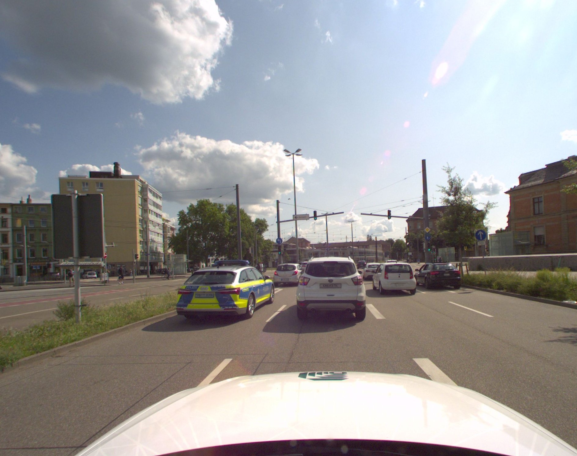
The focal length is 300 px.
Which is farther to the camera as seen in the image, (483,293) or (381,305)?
(483,293)

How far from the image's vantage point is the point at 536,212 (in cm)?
3884

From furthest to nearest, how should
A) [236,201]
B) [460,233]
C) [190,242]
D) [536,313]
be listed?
[190,242] > [236,201] > [460,233] > [536,313]

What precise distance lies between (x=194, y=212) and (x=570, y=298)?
81.1 m

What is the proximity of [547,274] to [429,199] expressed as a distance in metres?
17.0

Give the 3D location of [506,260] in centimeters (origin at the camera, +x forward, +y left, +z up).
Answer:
(2586, -2066, -297)

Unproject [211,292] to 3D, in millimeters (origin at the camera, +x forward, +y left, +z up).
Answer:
(7383, 1856, -1591)

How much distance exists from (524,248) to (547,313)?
33.8m

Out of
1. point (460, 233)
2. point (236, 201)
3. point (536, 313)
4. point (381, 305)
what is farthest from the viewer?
point (236, 201)

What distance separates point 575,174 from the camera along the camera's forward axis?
7.83 metres

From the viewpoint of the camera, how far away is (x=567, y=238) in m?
34.1

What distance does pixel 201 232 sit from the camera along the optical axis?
3214 inches

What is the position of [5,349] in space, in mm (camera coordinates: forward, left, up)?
(5377, 4754, -2057)

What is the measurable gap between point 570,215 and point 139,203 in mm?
85176

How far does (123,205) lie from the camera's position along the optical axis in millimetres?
75286

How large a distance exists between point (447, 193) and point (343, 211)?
12.3 m

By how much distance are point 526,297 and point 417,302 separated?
4217 millimetres

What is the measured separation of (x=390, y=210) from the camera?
1056 inches

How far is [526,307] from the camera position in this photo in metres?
8.26

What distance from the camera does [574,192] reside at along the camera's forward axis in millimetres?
8191

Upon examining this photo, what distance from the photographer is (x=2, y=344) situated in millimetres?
5685

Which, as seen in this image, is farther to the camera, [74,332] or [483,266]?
[483,266]
